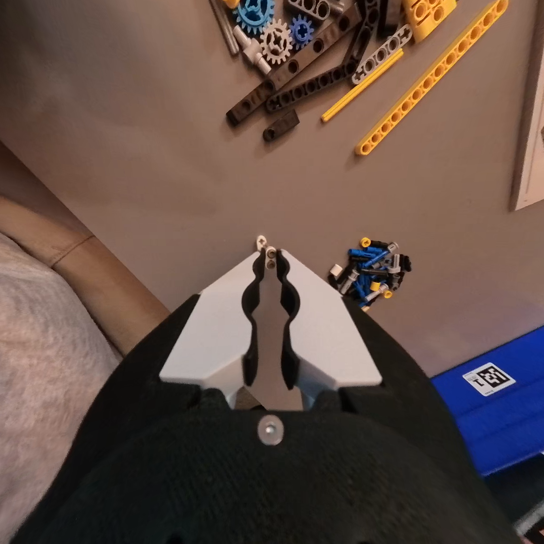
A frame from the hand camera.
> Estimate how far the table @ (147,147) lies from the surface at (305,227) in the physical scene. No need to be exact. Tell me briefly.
About 12 cm.
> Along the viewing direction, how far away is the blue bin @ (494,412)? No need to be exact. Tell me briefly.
25 cm.
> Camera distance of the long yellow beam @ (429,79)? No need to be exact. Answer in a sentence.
The depth is 14 cm.
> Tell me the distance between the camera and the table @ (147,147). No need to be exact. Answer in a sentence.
It's about 14 cm away.
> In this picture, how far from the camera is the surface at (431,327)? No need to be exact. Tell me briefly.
26 cm.
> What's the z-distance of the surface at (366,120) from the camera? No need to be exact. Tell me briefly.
15 cm or so.
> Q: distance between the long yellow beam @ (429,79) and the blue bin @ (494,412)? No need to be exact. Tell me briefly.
~33 cm
